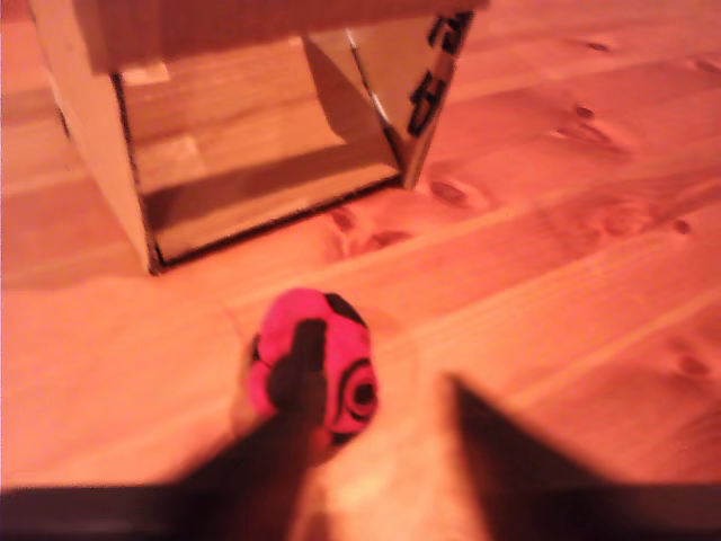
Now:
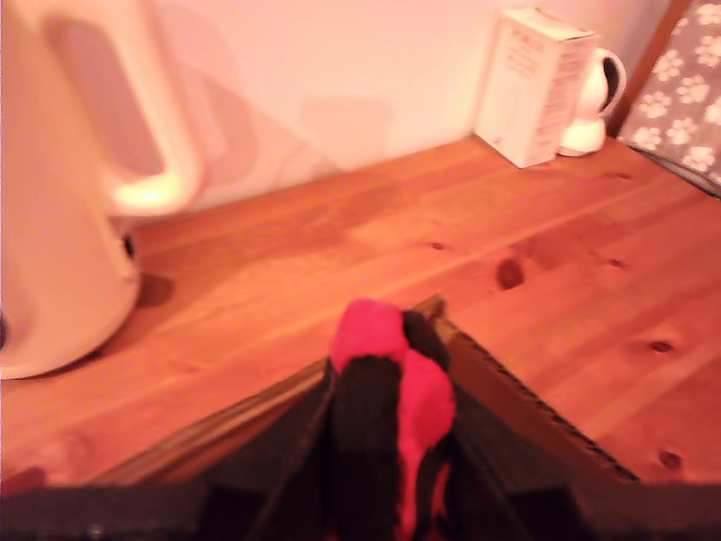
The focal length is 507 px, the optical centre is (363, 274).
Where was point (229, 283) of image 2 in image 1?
out of view
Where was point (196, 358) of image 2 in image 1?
out of view
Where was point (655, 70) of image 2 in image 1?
out of view
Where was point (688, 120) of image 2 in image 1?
out of view
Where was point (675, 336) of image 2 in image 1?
[614, 43]
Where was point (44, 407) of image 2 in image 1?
out of view
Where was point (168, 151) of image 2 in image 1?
out of view
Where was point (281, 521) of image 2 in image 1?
on the gripper
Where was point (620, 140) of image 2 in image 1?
out of view
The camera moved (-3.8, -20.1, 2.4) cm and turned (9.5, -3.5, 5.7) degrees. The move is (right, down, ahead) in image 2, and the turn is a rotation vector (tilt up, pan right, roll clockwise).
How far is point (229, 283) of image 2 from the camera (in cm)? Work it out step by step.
In image 1: out of view, so can't triangulate
Estimated depth ≈ 44.4 cm
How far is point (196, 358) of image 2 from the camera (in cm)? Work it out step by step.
In image 1: out of view, so can't triangulate
Estimated depth ≈ 38.6 cm
